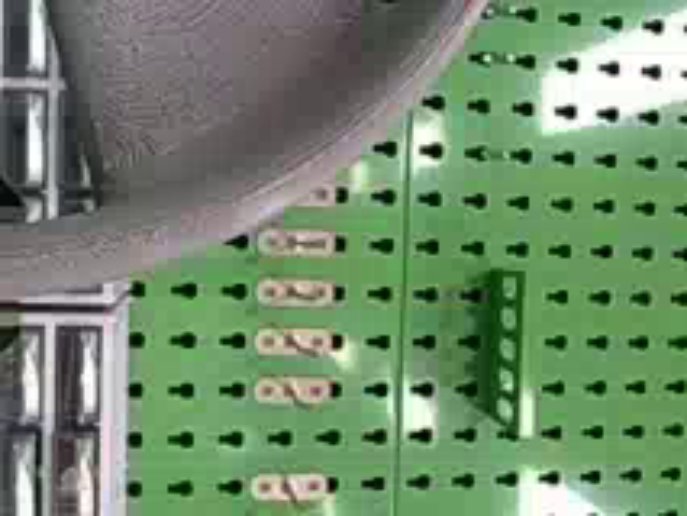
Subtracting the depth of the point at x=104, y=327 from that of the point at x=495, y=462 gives 234 mm.
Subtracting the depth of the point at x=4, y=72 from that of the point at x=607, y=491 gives 280 mm.
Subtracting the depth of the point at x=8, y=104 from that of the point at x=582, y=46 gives 257 mm.
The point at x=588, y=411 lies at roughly 769 mm from the camera.
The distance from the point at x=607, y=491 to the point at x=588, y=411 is 94 mm.
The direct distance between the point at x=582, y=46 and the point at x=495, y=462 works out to 451 mm.
